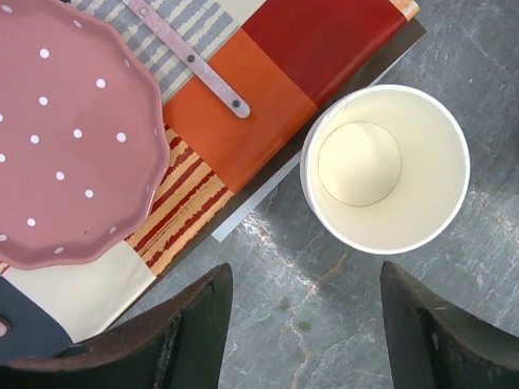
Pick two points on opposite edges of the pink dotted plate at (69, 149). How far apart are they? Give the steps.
Real size ≈ 18.4 cm
Opposite edges: (69, 6), (69, 263)
Size in the image = 263 - 6 = 257 px
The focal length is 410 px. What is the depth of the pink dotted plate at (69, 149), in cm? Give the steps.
Depth = focal length · real size / size in the image = 410 · 18.4 / 257 = 29.4 cm
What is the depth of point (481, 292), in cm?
35.4
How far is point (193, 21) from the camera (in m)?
0.305
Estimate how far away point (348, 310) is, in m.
0.351
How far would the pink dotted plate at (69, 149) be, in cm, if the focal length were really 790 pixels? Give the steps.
Depth = focal length · real size / size in the image = 790 · 18.4 / 257 = 56.6 cm
